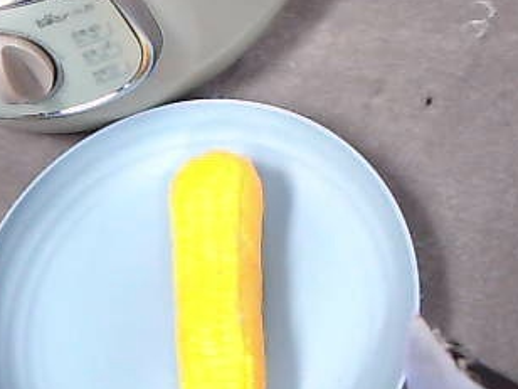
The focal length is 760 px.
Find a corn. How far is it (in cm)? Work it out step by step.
Location: (216, 191)
Endpoints: (175, 308), (260, 307)
Size in the image = √((260 − 175)² + (308 − 307)²) = 85 px
Physical size ≈ 3.5 cm
Distance from the camera = focal length × physical size / size in the image = 760 × 3.5 / 85 = 31.3 cm
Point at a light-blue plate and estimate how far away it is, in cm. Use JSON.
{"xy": [71, 374], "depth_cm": 34.6}
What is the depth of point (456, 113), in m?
0.35
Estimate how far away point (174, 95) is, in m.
0.38
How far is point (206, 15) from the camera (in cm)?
34.5
